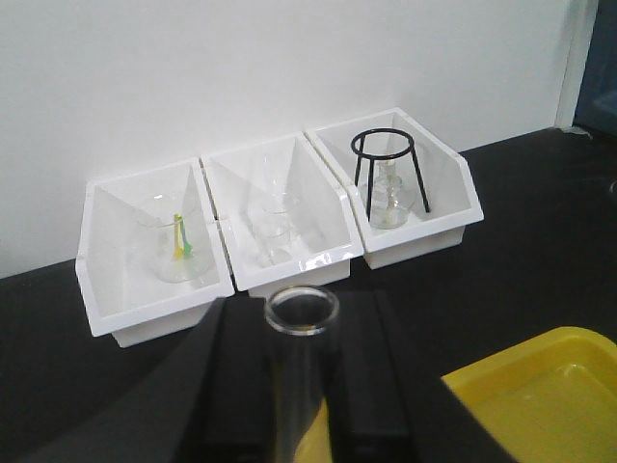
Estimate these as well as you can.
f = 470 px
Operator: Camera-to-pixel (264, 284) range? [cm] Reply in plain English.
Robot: Approximately 53.7 cm.
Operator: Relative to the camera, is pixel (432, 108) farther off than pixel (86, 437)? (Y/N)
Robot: Y
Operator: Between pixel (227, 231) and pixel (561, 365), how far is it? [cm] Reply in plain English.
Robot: 36.9 cm or so.
